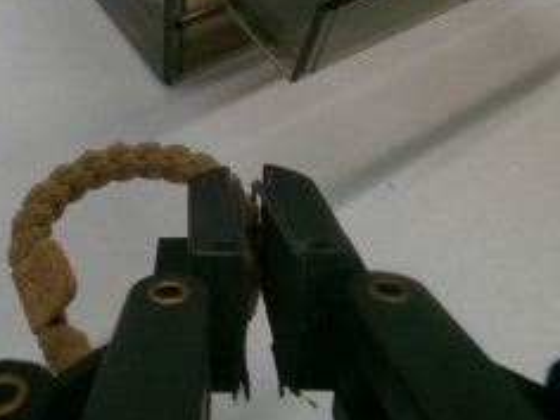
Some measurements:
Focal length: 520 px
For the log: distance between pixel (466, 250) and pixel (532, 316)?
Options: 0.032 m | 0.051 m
0.032 m

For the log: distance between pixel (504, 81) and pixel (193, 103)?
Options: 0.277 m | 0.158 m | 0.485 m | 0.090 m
0.158 m

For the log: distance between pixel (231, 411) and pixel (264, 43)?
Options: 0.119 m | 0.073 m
0.119 m

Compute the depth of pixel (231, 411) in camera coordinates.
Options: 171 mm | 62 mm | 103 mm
171 mm

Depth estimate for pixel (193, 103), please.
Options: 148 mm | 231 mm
231 mm

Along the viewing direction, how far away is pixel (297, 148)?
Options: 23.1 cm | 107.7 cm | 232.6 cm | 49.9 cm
23.1 cm

